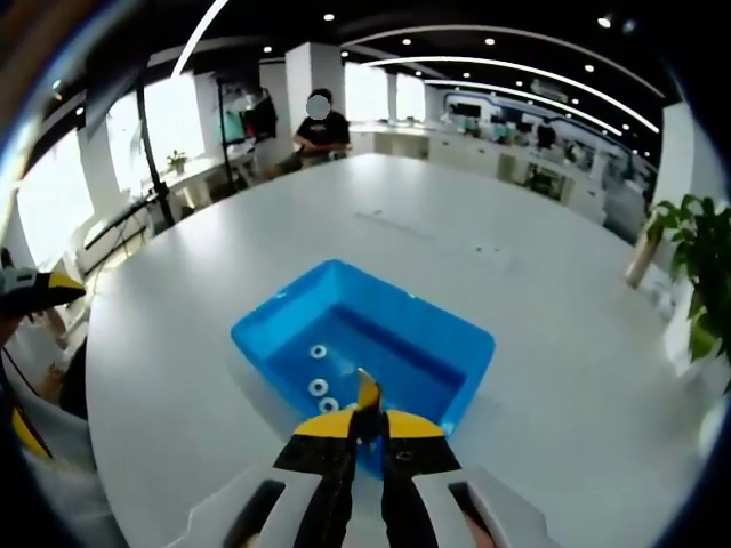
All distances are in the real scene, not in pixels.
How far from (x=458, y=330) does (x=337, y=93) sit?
395.0 centimetres

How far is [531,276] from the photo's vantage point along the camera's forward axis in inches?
11.70

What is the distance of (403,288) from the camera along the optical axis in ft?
0.926

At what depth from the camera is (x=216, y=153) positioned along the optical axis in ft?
9.050

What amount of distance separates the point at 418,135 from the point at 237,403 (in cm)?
281.1

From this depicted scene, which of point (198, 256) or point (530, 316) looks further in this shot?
point (198, 256)

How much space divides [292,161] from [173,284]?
1.895 m

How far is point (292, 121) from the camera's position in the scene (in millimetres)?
2890

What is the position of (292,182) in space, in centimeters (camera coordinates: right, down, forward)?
(-23.0, -33.8, 66.1)

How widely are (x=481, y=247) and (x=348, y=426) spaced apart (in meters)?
0.352

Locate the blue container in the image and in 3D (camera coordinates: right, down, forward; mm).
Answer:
(378,343), at (10, 47, 222)

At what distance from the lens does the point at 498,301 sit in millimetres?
260

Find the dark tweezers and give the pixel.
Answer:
(369,393)

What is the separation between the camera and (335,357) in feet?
0.690

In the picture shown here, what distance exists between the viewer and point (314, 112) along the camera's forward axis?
156.6 centimetres

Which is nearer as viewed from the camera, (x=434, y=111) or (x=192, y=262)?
(x=192, y=262)

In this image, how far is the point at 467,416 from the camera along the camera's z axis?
0.541ft

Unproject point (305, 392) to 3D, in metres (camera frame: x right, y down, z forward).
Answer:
(-0.052, 0.083, 0.185)

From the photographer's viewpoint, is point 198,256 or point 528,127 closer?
point 198,256
